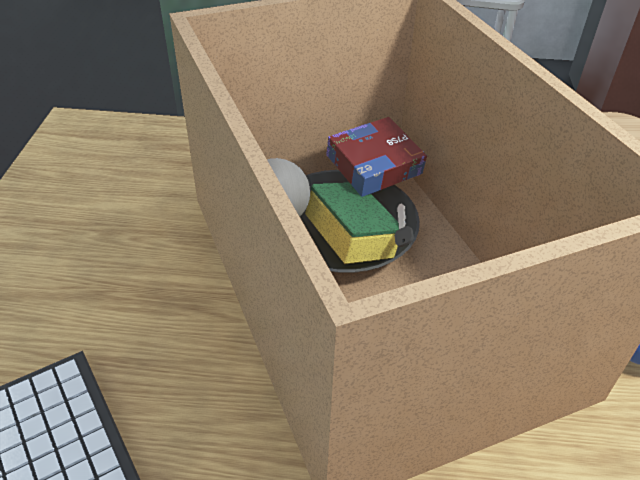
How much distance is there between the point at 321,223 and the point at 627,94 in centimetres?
144.6

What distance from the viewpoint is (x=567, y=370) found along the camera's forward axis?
46.8 cm

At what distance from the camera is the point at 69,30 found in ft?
9.201

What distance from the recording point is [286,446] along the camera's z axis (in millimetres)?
507

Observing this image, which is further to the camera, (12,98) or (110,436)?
(12,98)

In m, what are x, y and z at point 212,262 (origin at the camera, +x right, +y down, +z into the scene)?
(-0.111, 0.023, 0.652)

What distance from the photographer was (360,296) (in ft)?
2.030

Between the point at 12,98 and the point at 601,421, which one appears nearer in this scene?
the point at 601,421

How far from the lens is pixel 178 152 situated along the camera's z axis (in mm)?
787

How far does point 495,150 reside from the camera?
0.582 meters

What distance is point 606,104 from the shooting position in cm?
176.8

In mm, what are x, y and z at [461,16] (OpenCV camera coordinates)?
(129, -204, 579)

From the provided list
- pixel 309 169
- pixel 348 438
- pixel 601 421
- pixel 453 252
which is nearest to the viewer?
pixel 348 438

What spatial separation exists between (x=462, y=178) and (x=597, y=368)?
238 mm

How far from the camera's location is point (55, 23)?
2.851 m

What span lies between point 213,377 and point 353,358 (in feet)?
0.797

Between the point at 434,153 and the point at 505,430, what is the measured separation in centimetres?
31.0
